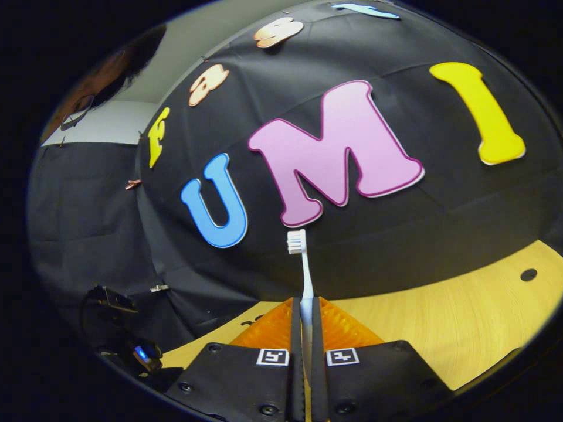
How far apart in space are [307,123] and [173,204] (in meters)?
0.67

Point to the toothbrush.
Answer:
(304, 264)

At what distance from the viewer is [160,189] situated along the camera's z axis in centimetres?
79.1

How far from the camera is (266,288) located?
681 millimetres

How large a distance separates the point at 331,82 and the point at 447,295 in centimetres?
62.6

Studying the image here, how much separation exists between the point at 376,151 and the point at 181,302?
1.15 metres

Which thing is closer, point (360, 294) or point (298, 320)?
point (298, 320)

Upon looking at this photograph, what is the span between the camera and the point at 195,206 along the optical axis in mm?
649

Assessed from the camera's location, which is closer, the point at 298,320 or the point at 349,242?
the point at 298,320

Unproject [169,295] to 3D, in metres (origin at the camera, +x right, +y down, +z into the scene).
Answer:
(-0.665, 0.530, 0.844)

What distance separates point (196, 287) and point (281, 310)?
92.6cm

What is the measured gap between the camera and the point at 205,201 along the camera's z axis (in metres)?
0.62

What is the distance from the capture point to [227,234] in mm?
611

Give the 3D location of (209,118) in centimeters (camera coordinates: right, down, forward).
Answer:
(-25.4, -35.4, 53.5)

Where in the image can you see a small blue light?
(140,353)

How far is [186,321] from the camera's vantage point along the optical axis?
0.80 metres

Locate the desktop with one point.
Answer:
(529, 274)

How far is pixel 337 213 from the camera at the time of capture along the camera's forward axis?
0.42 m

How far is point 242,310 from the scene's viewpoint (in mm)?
806

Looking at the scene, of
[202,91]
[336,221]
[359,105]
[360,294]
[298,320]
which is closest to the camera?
[298,320]
